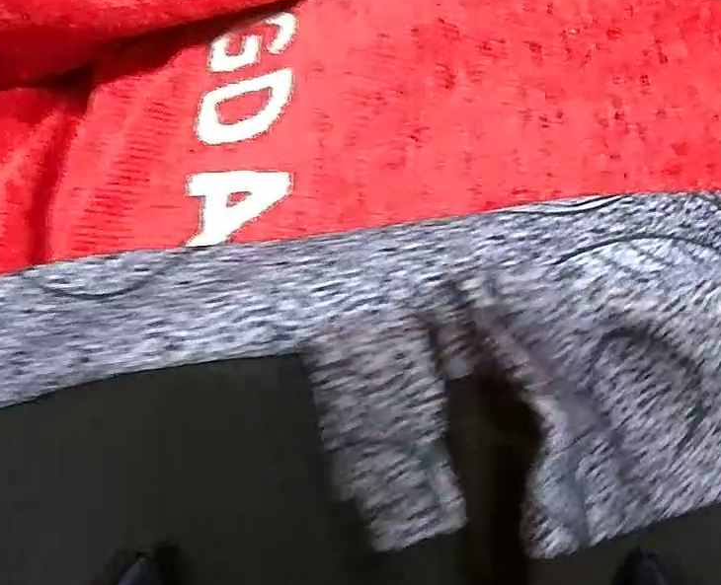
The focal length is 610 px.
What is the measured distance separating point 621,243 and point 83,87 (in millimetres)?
219

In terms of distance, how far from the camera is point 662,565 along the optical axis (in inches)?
3.57

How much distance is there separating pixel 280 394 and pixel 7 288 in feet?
0.266

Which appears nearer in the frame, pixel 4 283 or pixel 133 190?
pixel 4 283

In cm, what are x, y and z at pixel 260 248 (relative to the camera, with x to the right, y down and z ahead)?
(-2.3, -1.1, 14.1)

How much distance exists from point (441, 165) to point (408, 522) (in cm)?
10.5

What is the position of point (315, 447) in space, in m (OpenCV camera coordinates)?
(-0.010, 0.032, 0.125)

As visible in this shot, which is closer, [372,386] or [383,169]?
[372,386]

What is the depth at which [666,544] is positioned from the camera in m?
0.105

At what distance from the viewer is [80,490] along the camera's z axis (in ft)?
0.419

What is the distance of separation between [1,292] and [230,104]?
0.320 ft

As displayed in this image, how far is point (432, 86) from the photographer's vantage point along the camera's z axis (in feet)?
0.611

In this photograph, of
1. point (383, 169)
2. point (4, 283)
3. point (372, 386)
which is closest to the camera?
point (372, 386)

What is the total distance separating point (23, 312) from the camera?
0.141 m

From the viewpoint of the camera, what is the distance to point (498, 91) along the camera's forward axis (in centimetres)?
18.4

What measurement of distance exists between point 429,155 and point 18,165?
0.529 feet

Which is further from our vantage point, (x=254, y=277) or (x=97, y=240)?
(x=97, y=240)

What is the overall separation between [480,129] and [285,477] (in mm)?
117

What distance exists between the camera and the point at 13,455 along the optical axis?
13.3cm

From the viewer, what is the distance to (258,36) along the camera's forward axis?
208 mm

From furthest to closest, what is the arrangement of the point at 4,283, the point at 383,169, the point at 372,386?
the point at 383,169, the point at 4,283, the point at 372,386

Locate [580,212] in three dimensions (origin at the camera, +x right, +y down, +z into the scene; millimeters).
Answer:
(50, -20, 135)

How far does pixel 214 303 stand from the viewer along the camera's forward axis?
13.5 cm
